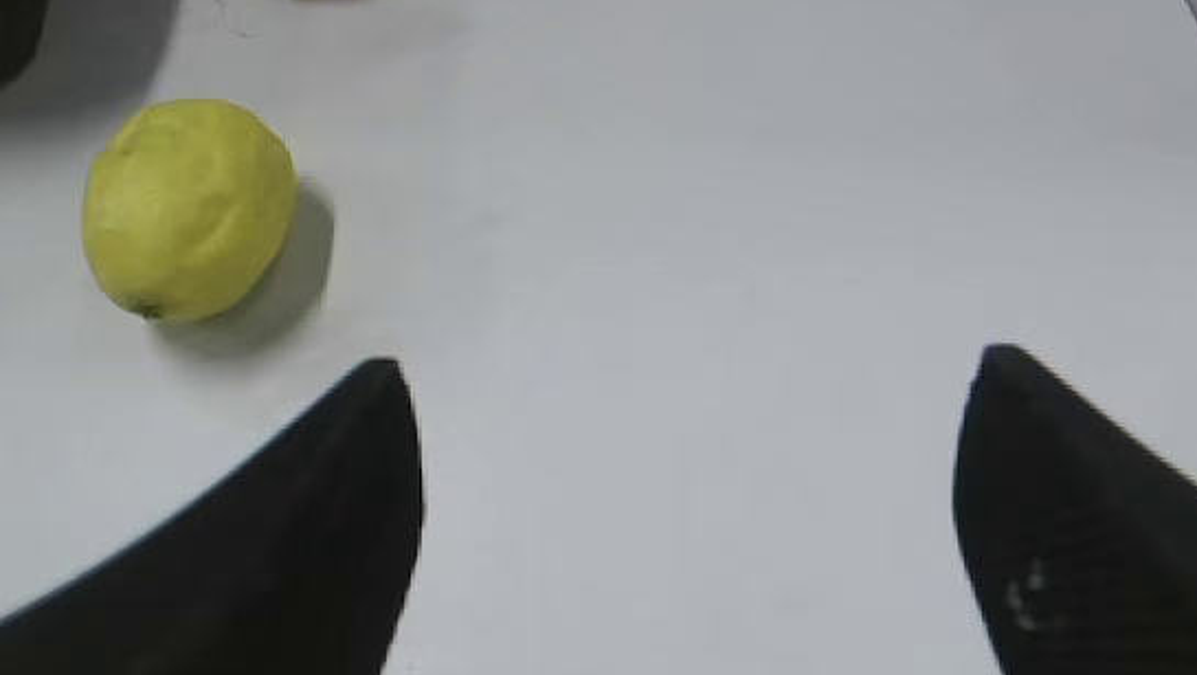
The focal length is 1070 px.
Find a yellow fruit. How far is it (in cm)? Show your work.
Location: (192, 190)
Opposite edges: (191, 100), (191, 319)
Apparent size = 319 - 100 = 219 px
Real size ≈ 7.2 cm
Depth = focal length * real size / apparent size = 1070 * 7.2 / 219 = 35.2 cm
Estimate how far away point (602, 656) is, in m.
0.308
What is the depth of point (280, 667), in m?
0.084
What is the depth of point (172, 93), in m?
0.425
